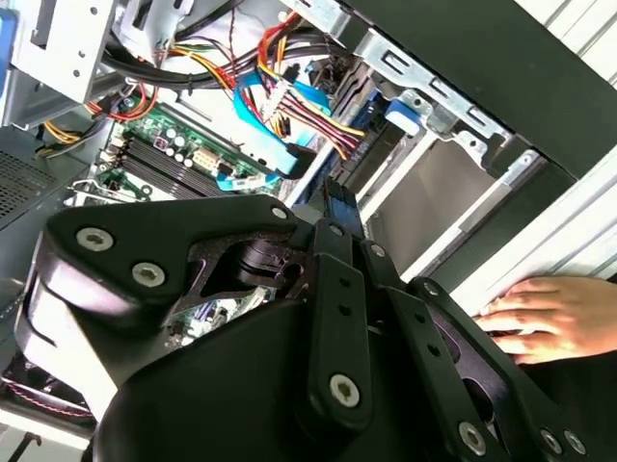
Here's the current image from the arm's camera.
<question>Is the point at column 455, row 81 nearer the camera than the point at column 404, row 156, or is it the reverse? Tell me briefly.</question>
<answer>the point at column 455, row 81</answer>
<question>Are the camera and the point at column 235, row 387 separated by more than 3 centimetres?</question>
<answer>Yes.</answer>
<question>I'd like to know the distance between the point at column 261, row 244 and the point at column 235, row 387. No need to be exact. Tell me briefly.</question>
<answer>Just about 5 centimetres.</answer>
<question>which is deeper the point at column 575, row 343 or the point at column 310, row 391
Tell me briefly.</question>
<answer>The point at column 575, row 343, I'd say.</answer>
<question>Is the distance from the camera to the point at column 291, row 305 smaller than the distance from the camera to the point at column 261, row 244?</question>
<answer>Yes.</answer>
